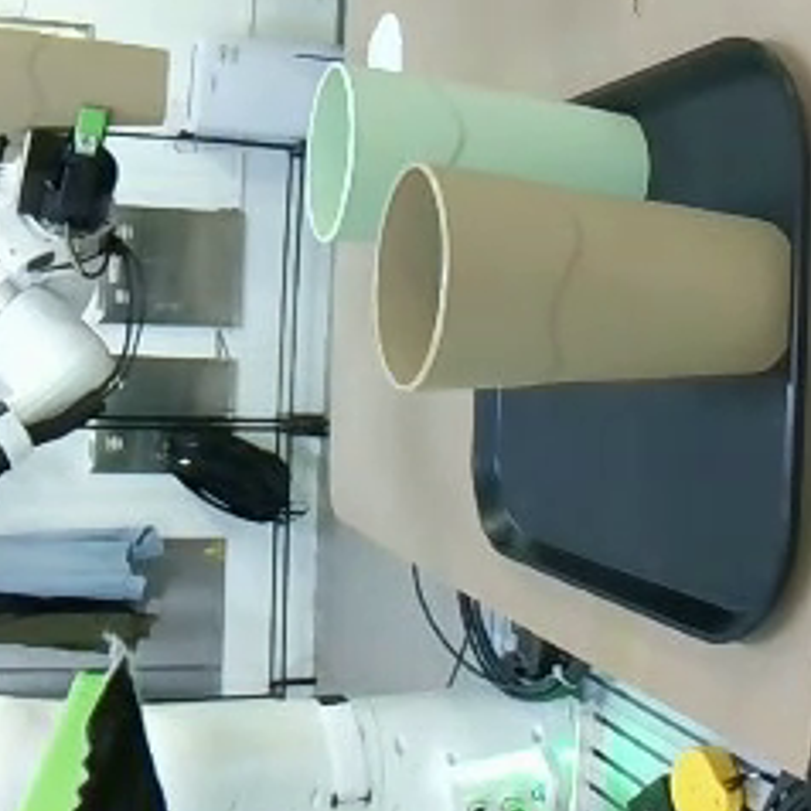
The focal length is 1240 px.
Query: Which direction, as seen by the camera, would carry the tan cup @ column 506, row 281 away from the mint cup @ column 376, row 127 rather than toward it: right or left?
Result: right
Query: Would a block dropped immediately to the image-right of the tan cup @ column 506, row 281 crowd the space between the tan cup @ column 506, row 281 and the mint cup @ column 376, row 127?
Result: no
